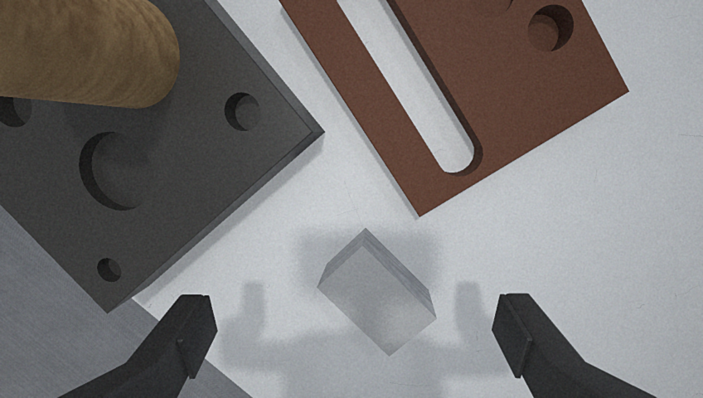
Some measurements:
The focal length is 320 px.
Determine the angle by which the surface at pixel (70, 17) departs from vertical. 0 deg
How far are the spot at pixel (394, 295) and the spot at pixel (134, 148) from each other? 133 mm
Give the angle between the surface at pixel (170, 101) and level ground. 0 deg
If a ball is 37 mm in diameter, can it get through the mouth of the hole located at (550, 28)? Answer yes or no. no
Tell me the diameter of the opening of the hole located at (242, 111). 15 mm
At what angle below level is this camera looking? 77 deg
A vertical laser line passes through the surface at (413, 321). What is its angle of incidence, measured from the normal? 0 deg
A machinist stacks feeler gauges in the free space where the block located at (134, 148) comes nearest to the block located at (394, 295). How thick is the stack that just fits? 50 mm
